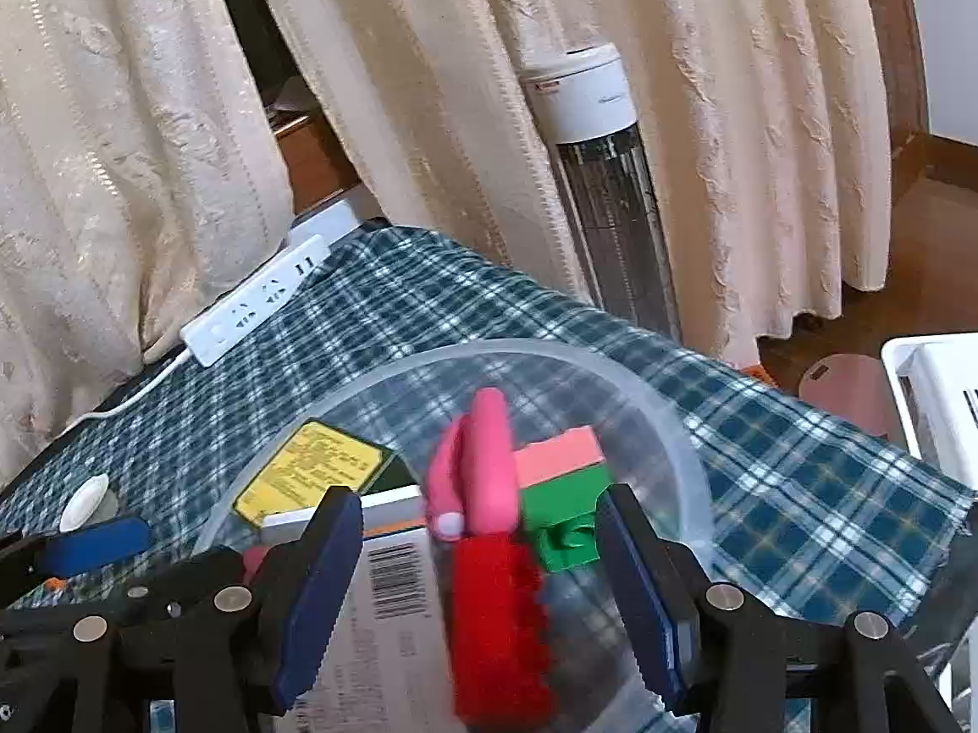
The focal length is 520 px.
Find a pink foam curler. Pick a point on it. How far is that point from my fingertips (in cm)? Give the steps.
Where the fingertips would meet: pixel (486, 504), depth ~ 12.9 cm
Pink foam curler: pixel (486, 450), depth ~ 18.7 cm
Ahead = object depth - fingertip depth = 18.7 - 12.9 = 5.8 cm
Right of the fingertips ~ 0.0 cm
Down from the fingertips ~ -0.4 cm
Distance = sqrt(ahead**2 + right**2 + down**2) = sqrt(5.8**2 + 0.0**2 + (-0.4)**2) = 5.8 cm
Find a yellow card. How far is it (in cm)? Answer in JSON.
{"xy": [321, 458], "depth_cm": 22.9}
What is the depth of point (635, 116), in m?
0.547
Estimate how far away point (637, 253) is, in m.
0.667
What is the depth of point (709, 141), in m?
0.688
